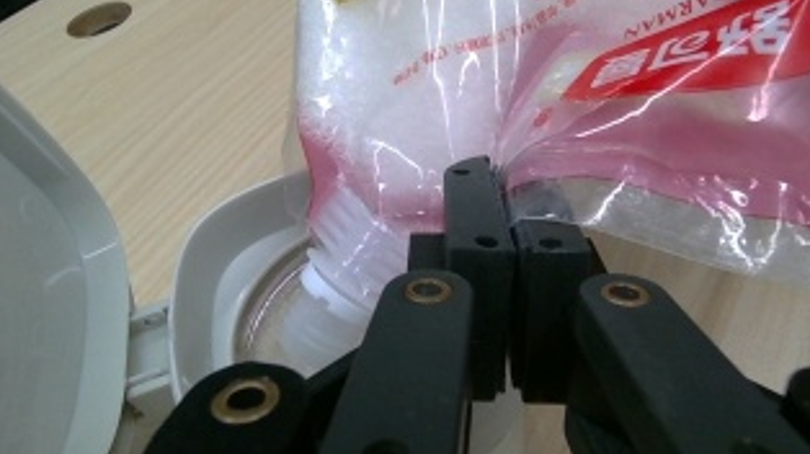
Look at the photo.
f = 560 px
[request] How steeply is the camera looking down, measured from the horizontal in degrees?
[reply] 50°
